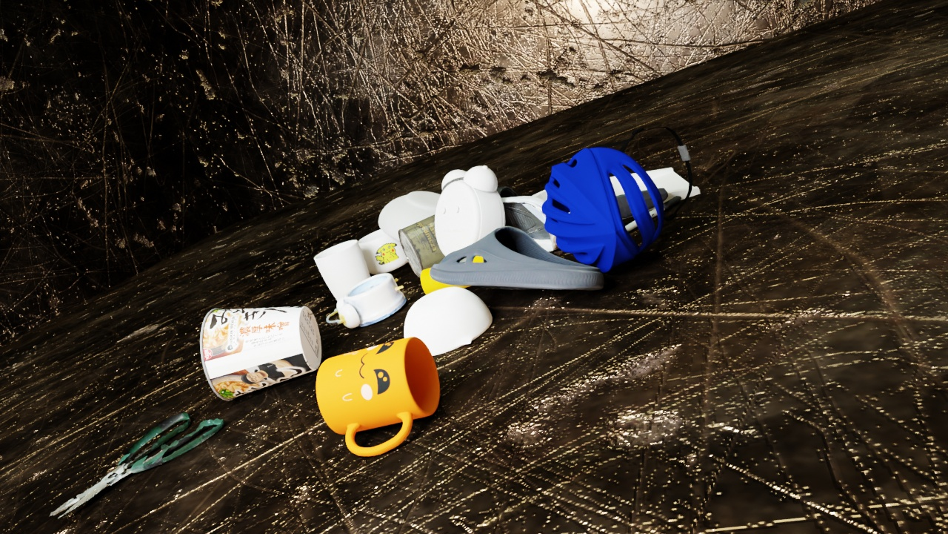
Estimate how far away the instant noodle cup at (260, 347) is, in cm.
90.2
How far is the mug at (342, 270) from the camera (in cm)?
121.6
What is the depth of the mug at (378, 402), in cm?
65.7
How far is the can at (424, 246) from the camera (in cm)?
115.0
